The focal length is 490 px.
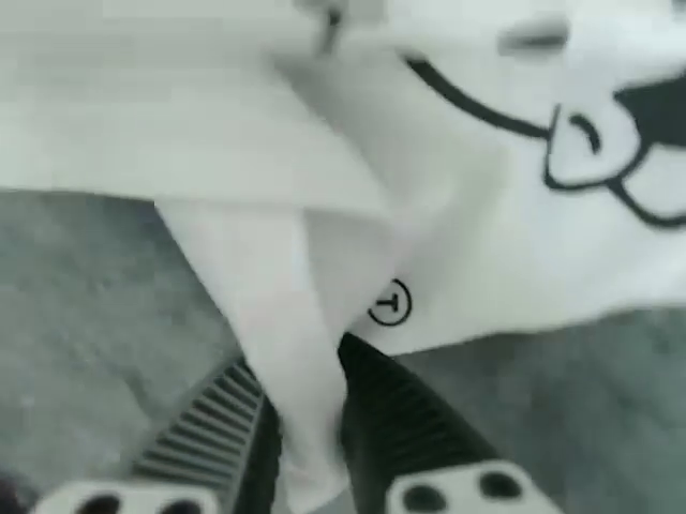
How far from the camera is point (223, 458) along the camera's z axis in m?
0.105

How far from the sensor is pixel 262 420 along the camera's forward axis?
0.388 feet

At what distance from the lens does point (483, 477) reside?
3.77 inches

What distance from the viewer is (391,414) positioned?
0.402 feet

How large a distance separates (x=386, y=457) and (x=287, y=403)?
41 mm

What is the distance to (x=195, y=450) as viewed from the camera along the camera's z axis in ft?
0.352

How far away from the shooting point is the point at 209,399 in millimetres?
122

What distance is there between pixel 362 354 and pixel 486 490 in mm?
61

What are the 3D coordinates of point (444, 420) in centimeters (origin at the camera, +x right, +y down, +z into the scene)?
(2.7, 4.1, 11.8)

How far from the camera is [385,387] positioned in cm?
13.4

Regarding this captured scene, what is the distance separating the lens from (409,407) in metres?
0.125

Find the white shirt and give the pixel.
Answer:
(289, 311)

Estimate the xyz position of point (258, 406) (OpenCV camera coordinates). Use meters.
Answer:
(-0.018, 0.038, 0.121)
